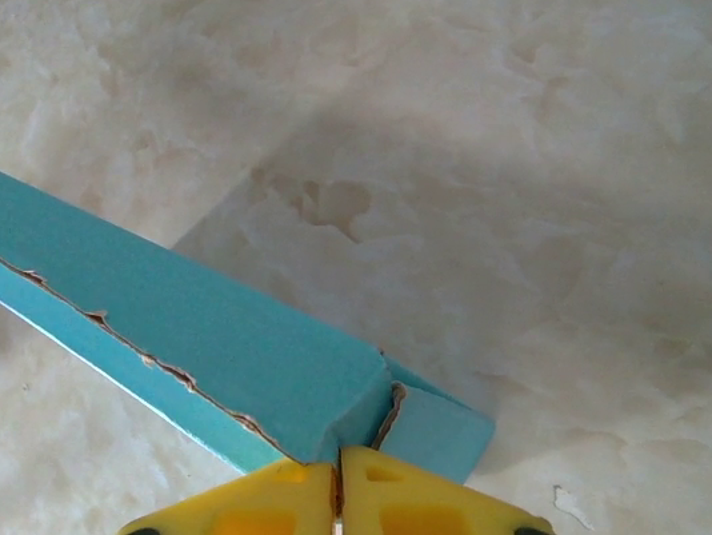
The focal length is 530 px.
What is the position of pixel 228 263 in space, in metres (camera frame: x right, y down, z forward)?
(-0.068, -0.002, 0.277)

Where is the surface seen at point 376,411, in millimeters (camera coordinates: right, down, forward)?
(4, 28, 100)

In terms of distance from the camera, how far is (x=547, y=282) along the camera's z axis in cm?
21.1

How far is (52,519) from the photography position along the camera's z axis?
11.36 inches

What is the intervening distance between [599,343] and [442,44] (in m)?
0.155

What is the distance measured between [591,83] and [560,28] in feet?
0.101

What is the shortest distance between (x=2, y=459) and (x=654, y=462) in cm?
35.6

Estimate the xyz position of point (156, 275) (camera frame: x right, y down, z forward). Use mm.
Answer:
(-50, 2, 130)

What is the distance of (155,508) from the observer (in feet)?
0.859

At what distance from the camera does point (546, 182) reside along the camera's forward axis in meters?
0.220

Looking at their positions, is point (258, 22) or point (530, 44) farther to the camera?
point (258, 22)

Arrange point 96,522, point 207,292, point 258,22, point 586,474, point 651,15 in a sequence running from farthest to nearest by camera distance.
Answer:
point 258,22, point 96,522, point 651,15, point 586,474, point 207,292

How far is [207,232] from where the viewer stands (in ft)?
0.945

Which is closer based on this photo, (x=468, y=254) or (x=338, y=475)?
(x=338, y=475)

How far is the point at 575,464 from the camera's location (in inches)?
7.58

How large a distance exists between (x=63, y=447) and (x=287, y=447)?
0.278m

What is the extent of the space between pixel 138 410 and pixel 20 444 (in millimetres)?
99

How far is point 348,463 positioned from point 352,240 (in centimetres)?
17.4

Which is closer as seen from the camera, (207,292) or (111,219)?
(207,292)

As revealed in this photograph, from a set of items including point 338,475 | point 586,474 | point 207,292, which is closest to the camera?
point 338,475

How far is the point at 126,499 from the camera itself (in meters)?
0.270

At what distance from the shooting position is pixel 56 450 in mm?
299

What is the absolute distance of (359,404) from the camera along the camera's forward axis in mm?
94
